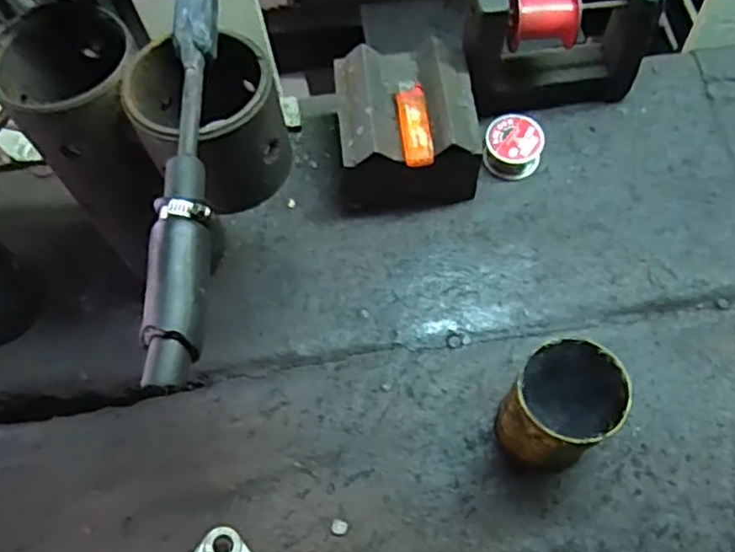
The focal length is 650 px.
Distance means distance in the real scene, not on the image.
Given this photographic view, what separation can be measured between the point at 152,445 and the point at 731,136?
62.1 cm

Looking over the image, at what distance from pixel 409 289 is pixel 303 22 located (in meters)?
0.69

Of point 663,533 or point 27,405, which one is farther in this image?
point 27,405

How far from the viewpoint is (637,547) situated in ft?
1.56

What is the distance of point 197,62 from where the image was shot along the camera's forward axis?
0.40m

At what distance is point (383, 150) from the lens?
0.56m

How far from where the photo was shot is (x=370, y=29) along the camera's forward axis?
955mm

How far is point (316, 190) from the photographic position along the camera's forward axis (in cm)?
63.8

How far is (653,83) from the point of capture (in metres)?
0.66

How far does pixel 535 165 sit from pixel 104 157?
385 mm

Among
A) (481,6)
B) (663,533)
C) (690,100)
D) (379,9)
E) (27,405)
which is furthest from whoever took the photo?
(379,9)

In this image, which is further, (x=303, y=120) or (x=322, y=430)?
(x=303, y=120)

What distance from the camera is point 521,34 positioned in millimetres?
556

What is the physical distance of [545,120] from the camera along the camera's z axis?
65.5 centimetres

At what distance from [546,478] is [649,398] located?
109 mm

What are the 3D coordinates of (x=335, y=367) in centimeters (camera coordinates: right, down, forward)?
(-2.7, 7.9, 56.1)

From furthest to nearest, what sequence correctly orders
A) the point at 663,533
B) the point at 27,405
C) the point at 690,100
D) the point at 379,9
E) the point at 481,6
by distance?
the point at 379,9, the point at 690,100, the point at 27,405, the point at 481,6, the point at 663,533

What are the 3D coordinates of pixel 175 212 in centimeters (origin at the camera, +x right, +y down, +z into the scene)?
(-9.9, -3.2, 35.0)

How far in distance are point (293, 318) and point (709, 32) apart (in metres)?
0.64

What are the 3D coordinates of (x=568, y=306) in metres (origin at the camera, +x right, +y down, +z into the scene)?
(0.180, 0.027, 0.569)

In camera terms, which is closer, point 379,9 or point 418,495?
point 418,495

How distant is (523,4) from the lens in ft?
1.82

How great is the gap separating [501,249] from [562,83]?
0.596 ft
